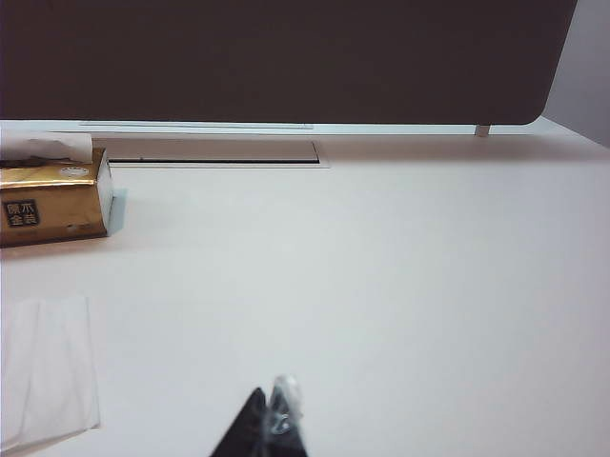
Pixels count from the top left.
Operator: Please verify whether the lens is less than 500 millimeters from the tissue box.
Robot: yes
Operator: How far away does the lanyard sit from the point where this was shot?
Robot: can't see any lanyard
